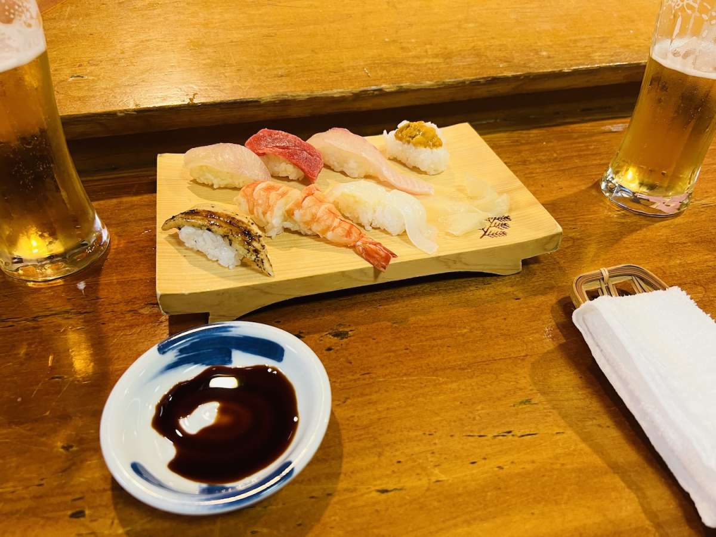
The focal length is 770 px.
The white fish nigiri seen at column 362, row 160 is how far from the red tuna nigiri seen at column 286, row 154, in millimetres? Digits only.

52

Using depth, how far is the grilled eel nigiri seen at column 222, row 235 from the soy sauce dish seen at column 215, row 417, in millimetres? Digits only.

111

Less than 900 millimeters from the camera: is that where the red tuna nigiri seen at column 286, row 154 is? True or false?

True.

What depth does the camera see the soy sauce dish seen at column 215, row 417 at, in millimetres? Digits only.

368

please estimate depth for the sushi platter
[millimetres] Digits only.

448

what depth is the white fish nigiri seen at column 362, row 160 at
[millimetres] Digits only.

520

